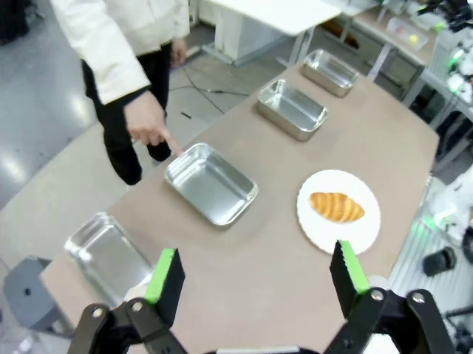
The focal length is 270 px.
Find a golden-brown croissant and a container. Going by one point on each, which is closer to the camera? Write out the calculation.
Golden-brown croissant: at (335, 206), depth ≈ 58.4 cm
Container: at (299, 107), depth ≈ 77.0 cm
Compare the depths: 58.4 < 77.0
Closer to the camera: golden-brown croissant
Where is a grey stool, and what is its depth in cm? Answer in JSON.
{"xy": [35, 310], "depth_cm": 74.3}
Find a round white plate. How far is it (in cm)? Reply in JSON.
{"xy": [322, 231], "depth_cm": 58.4}
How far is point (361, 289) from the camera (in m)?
0.095
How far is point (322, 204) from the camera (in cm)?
59.9
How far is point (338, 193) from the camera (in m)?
0.602
